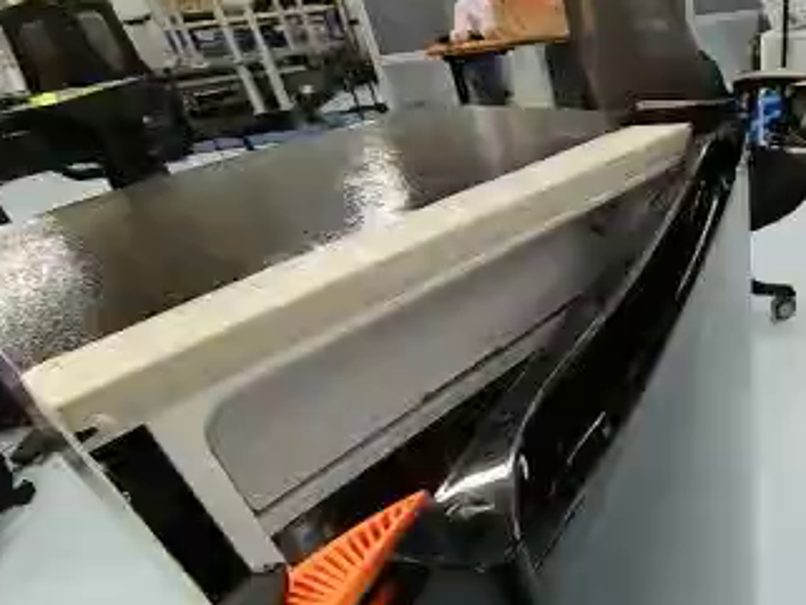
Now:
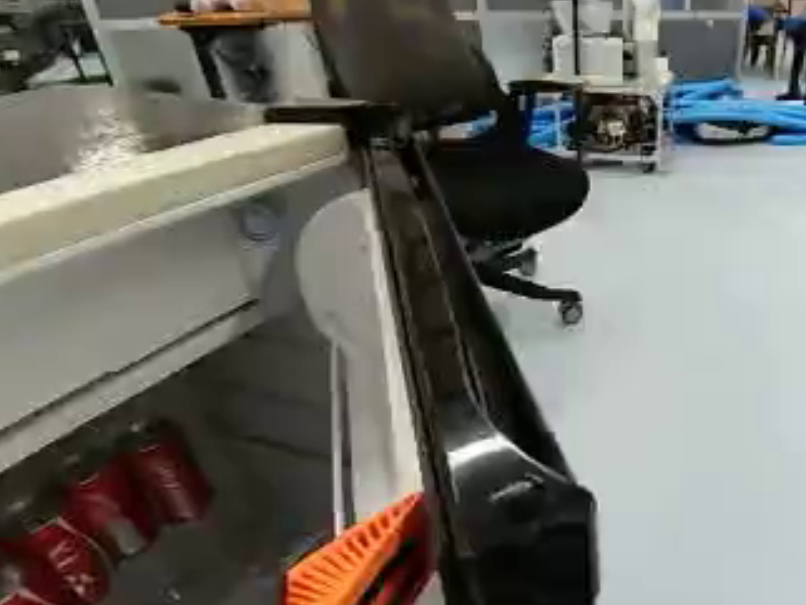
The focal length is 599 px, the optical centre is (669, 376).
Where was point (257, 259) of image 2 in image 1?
[595, 254]
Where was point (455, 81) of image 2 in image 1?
[686, 84]
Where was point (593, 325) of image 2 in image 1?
[804, 320]
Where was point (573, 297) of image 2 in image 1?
[787, 292]
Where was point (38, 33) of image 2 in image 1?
[324, 70]
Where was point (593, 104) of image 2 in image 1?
[797, 97]
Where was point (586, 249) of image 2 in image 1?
[793, 244]
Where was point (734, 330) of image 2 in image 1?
out of view
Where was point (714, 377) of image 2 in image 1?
out of view
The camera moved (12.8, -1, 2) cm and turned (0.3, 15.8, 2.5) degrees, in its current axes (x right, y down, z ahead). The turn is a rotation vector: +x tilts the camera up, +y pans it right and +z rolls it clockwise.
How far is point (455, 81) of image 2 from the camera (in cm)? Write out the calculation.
Same point in image 1: (686, 84)
Lens distortion: small
Without the rotation = (686, 84) rotated by (-0.3, -15.8, -2.5) degrees = (505, 81)
Disparity in x = 505 - 455 = 50 px
Pixels from centre = 505 - 669 = -164 px
Depth = (focal length · move right - pixels from centre · move ahead) / disparity = (599 · 12.8 - (-164) · 2) / 50 = (7667.2 - (-328)) / 50 = 7995.2 / 50 = 159.9 cm
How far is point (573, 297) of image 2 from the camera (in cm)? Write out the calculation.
Same point in image 1: (787, 292)
Lens distortion: small
Without the rotation = (787, 292) rotated by (-0.3, -15.8, -2.5) degrees = (617, 295)
Disparity in x = 617 - 573 = 44 px
Pixels from centre = 617 - 669 = -52 px
Depth = (focal length · move right - pixels from centre · move ahead) / disparity = (599 · 12.8 - (-52) · 2) / 44 = (7667.2 - (-104)) / 44 = 7771.2 / 44 = 176.6 cm
